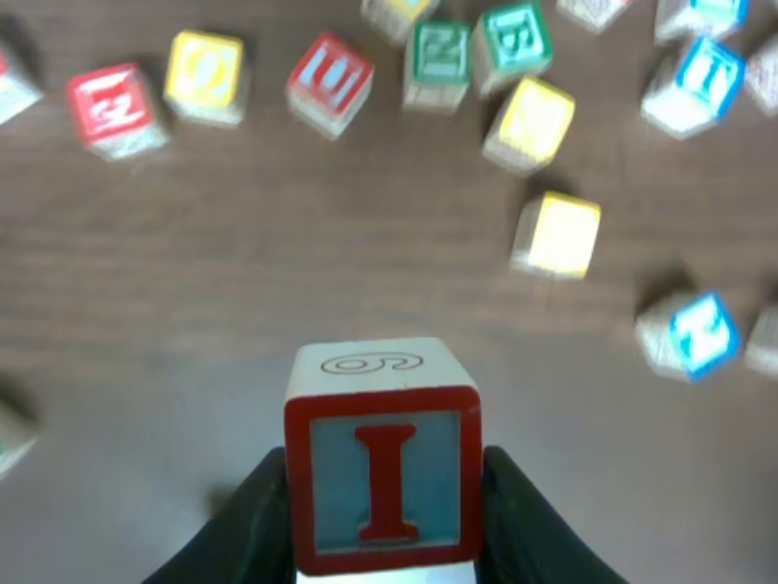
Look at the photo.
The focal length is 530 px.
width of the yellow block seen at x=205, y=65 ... 31 mm.
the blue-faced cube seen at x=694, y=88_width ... 40 mm.
